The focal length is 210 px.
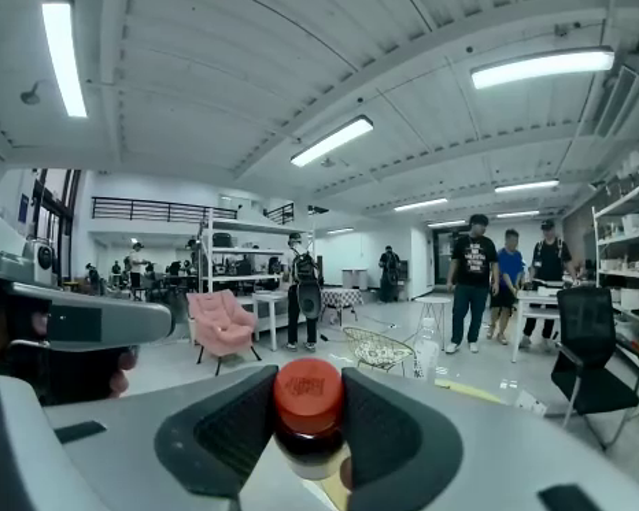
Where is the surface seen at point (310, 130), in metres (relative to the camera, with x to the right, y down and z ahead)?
(-0.101, -1.612, 2.451)

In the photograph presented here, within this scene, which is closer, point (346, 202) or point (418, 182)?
point (418, 182)

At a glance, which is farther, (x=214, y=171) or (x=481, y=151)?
(x=214, y=171)

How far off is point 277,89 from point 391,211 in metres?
4.353

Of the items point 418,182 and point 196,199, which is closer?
point 418,182

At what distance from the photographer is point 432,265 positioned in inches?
230.36

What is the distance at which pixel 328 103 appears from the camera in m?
1.838

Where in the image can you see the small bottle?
[307, 407]

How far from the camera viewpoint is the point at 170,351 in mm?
2324

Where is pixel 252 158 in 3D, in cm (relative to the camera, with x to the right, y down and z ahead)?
(-101.6, -152.4, 295.9)

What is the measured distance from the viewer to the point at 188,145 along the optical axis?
254.9 centimetres

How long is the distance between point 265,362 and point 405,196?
15.831 feet

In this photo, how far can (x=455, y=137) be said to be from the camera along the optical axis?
2447 mm

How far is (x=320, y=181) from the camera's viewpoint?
4.236 m

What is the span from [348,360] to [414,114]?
3115 millimetres

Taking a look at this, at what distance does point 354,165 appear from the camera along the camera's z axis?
11.572 ft

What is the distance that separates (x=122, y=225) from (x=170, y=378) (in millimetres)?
7832

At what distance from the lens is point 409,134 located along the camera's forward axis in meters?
2.557
